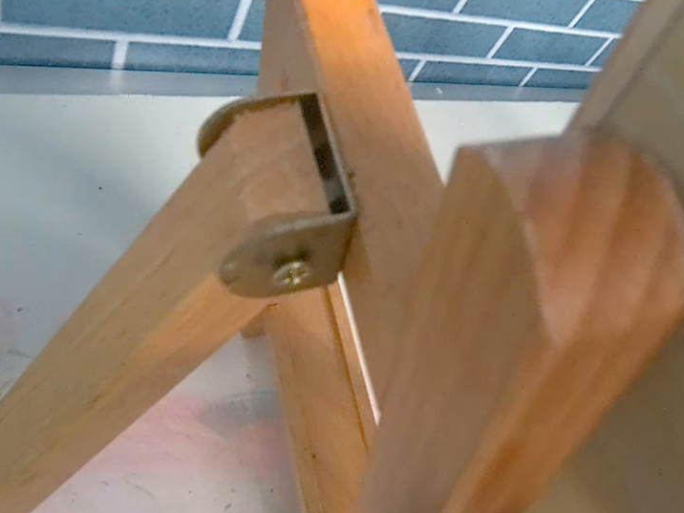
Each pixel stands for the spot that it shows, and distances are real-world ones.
Distance (the point at (65, 375), the point at (205, 286)): 0.046m
further back: the point at (587, 32) or the point at (65, 375): The point at (587, 32)
the point at (506, 56) depth: 0.512m
